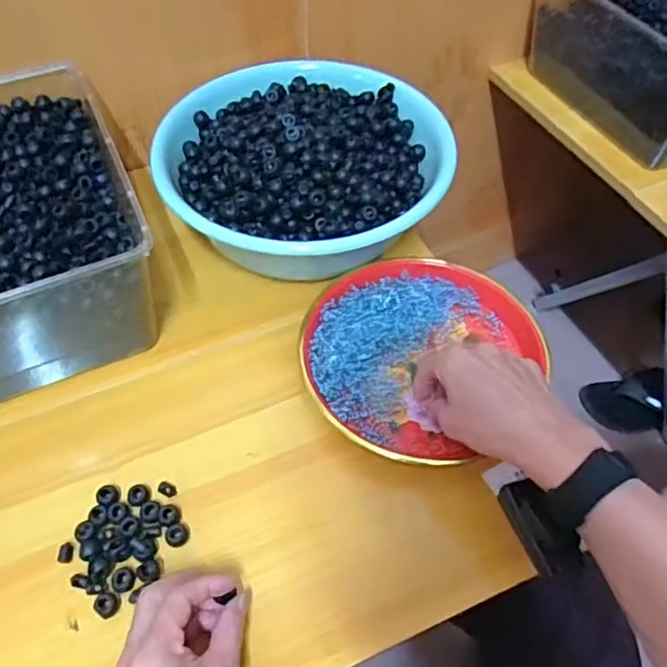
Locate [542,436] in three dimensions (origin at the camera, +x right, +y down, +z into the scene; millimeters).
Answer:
(141, 69, 411)

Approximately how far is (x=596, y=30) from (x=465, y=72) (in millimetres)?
154

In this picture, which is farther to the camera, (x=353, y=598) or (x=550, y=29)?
(x=550, y=29)

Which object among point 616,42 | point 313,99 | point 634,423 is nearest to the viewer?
point 313,99

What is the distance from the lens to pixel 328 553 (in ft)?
1.53

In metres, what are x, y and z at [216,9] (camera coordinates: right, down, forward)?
(-0.116, -0.321, 0.597)

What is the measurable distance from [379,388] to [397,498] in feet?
0.33

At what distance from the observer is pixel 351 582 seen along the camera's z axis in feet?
1.48

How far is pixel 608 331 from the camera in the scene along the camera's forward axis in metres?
1.14

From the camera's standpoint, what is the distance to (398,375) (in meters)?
0.55

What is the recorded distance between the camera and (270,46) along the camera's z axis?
25.55 inches

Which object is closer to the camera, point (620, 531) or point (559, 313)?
point (620, 531)

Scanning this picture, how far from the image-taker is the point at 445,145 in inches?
23.80

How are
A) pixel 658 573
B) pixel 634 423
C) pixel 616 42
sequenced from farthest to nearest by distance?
pixel 634 423, pixel 616 42, pixel 658 573

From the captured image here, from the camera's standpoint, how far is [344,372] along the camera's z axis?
53.3 cm

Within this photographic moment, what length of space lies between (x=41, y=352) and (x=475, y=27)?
0.61 meters

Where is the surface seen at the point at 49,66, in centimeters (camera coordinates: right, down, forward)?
(-27.1, -25.4, 56.6)

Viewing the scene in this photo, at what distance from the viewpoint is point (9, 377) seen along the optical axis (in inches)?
19.31

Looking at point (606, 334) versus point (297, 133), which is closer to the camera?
point (297, 133)

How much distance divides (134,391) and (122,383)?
0.01 m

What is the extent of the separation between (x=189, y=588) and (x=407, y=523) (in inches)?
6.91

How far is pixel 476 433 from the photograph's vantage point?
444 millimetres

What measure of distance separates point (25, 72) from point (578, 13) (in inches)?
24.65
